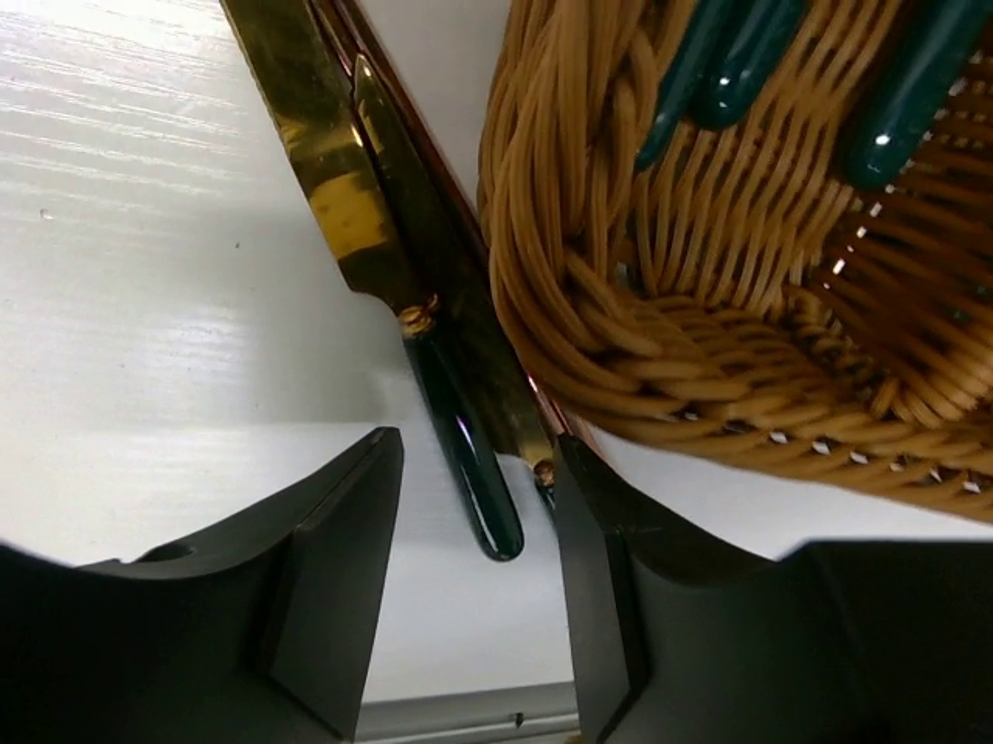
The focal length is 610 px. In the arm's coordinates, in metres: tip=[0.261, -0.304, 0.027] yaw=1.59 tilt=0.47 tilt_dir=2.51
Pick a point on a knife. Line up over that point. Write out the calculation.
Knife: pixel (304, 92)
Going straight down, the gripper lands at: (463, 427)
Offset right in the image ~ -0.028 m
Offset up in the image ~ 0.079 m
Image right, in the arm's axes = (cos(yaw), sin(yaw)) = (cos(1.59), sin(1.59)) = (-0.019, 1.000)
Image up, in the arm's axes = (-sin(yaw), cos(yaw)) = (-1.000, -0.019)
Move = offset right * image right + offset up * image up = -0.028 * (-0.019, 1.000) + 0.079 * (-1.000, -0.019) = (-0.078, -0.030) m
New position = tip + move = (0.261, -0.304) + (-0.078, -0.030) = (0.183, -0.334) m
Distance to move = sqrt((-0.078)**2 + (-0.030)**2) = 0.084 m
Lined up already (within 0.02 m)? 0.084 >= 0.02, so no
